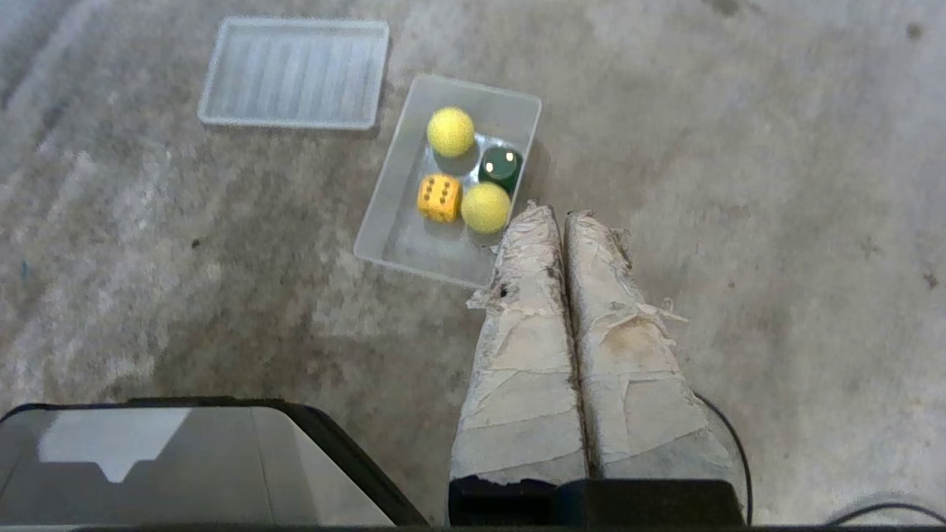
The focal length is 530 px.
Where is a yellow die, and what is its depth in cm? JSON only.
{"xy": [440, 187], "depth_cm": 70.1}
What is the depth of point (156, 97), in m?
0.824
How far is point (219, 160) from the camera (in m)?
0.788
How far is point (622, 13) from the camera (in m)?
0.824
